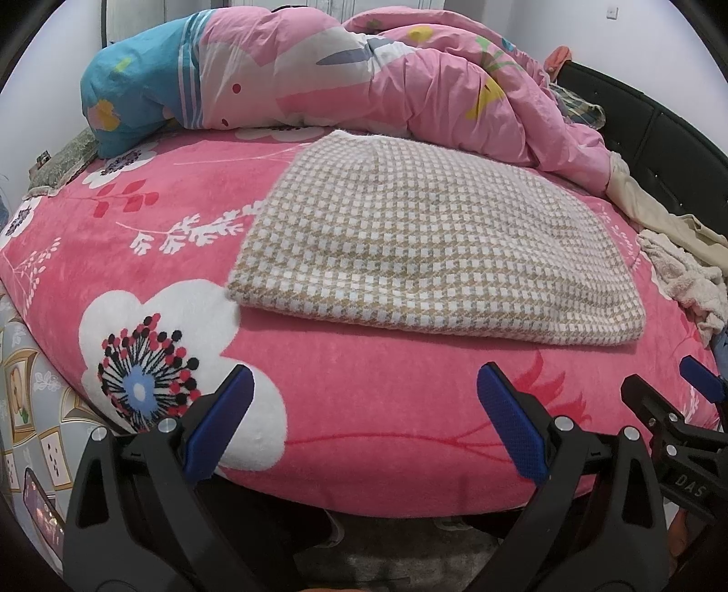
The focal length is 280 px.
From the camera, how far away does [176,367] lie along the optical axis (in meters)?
0.179

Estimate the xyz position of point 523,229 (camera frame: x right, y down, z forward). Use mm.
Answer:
(168, -66, 262)

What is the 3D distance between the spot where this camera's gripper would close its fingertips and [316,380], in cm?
7.6

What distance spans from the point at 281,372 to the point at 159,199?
329mm

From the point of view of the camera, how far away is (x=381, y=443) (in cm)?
17.2

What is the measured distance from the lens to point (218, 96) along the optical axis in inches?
15.40

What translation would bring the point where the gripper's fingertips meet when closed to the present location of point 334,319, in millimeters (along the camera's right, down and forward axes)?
(-24, -13, 82)

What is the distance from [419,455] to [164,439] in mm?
164

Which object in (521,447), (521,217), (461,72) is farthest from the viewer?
(461,72)

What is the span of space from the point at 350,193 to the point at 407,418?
0.213 meters

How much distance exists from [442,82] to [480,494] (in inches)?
23.34

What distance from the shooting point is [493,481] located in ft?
0.531

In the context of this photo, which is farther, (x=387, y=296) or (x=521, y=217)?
(x=521, y=217)

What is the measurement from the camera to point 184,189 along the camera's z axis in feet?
1.064

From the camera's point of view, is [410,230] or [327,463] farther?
[410,230]

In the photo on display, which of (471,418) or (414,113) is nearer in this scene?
(471,418)

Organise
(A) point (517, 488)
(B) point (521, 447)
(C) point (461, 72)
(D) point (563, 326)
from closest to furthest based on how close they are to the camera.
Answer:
1. (B) point (521, 447)
2. (A) point (517, 488)
3. (D) point (563, 326)
4. (C) point (461, 72)

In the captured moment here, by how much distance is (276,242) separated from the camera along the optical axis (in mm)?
220

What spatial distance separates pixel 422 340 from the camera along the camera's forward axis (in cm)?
21.7

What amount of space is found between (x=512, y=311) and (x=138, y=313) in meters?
0.335

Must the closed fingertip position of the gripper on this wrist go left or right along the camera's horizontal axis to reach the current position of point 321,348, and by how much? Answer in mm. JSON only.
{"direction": "left", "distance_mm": 34}

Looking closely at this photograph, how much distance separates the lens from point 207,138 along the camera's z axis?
1.530ft

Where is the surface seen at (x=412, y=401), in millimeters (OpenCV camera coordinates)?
(33, 79, 188)

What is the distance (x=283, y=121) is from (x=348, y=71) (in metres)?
0.174

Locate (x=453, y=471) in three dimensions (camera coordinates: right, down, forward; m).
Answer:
(0.063, 0.129, 0.164)

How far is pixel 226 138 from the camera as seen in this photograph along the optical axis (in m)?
0.462

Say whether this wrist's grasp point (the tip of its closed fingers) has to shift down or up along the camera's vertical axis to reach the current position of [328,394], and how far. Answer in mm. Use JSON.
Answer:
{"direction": "down", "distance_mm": 38}
